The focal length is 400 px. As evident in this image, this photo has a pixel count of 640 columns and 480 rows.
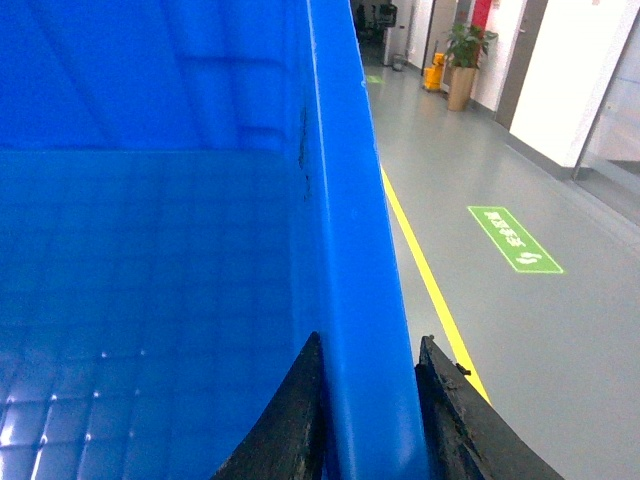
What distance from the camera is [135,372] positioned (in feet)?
0.710

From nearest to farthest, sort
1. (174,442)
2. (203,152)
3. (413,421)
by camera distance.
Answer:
(413,421) → (174,442) → (203,152)

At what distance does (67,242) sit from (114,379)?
0.096 m

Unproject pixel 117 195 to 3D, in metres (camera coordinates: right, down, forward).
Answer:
(-0.137, -0.035, 0.266)

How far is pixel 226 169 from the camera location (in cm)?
27.5

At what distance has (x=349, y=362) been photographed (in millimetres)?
75

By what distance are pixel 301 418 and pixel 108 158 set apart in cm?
26.8

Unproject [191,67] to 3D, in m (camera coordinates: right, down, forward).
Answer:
(-0.075, -0.102, 0.225)

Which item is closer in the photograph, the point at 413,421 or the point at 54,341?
the point at 413,421

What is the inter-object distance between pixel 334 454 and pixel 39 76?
25.7cm

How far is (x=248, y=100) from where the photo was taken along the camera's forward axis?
24.3 centimetres

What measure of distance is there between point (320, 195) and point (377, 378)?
0.141 feet

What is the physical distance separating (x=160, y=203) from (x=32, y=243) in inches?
3.13

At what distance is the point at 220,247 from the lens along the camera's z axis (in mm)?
254

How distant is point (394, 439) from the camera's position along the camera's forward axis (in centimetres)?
7.0

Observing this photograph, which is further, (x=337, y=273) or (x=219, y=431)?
(x=219, y=431)

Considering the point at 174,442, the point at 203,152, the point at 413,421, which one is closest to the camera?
the point at 413,421

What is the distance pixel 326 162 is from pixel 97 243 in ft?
0.697

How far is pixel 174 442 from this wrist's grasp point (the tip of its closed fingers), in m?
0.149

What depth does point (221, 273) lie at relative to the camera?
0.807ft

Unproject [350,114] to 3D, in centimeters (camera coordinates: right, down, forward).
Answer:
(0.6, -3.5, 10.3)

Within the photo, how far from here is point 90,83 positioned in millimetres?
227

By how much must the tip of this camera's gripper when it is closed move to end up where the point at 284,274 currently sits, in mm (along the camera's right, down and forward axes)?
(-34, -7, 147)

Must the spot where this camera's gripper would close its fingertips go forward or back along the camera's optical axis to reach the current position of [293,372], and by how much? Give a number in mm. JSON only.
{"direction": "back", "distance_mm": 21}

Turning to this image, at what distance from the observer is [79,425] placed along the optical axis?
0.203m

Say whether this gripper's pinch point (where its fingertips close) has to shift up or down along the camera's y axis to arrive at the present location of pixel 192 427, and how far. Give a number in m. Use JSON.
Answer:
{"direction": "down", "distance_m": 0.068}
